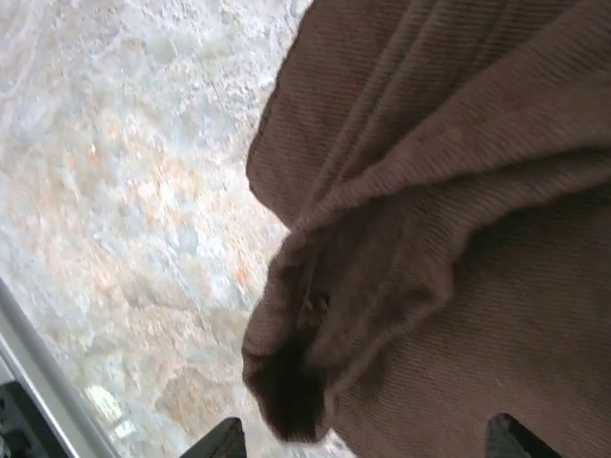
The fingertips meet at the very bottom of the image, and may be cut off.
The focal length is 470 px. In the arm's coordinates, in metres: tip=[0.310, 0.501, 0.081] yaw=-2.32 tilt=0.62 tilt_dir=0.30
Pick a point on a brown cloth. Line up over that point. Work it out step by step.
Brown cloth: pixel (492, 165)
Where the gripper would land: (421, 395)
Error right in the image ≈ 0.022 m
Error up in the image ≈ 0.054 m
Image right, in the arm's axes = (cos(yaw), sin(yaw)) = (cos(-2.32), sin(-2.32)) = (-0.681, -0.732)
Image up, in the arm's axes = (-sin(yaw), cos(yaw)) = (0.732, -0.681)
Move = error right * image right + error up * image up = 0.022 * (-0.681, -0.732) + 0.054 * (0.732, -0.681) = (0.025, -0.053) m
Goal = tip + move = (0.310, 0.501) + (0.025, -0.053) = (0.335, 0.448) m
Distance to move = sqrt(0.025^2 + (-0.053)^2) = 0.059 m
Lined up already (within 0.02 m)? 0.059 >= 0.02, so no
